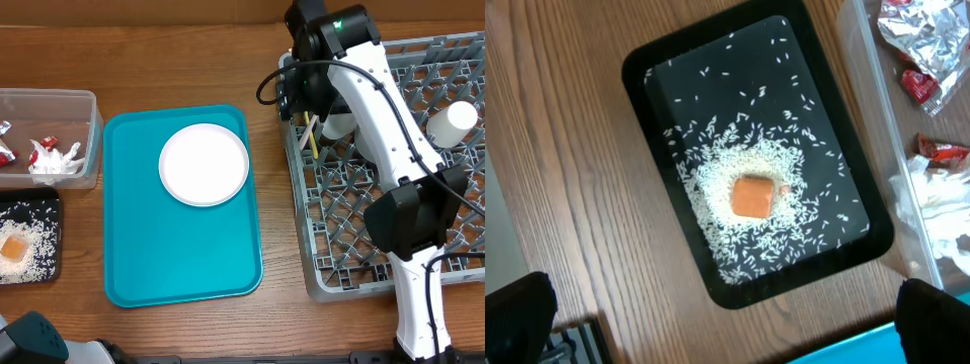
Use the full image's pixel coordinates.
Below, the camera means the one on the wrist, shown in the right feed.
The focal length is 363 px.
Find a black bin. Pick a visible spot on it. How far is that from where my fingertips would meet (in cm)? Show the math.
Where the fingertips would meet: pixel (722, 292), depth: about 9.5 cm
Black bin: pixel (632, 75), depth: about 37.8 cm
Ahead = object depth - fingertip depth = 37.8 - 9.5 = 28.3 cm
Right of the fingertips: about -9.7 cm
Down from the fingertips: about -12.7 cm
Distance = sqrt(ahead^2 + right^2 + down^2) = sqrt(28.3^2 + (-9.7)^2 + (-12.7)^2) = 32.5 cm
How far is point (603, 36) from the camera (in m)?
0.389
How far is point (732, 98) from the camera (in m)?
0.378
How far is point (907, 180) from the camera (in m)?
0.274
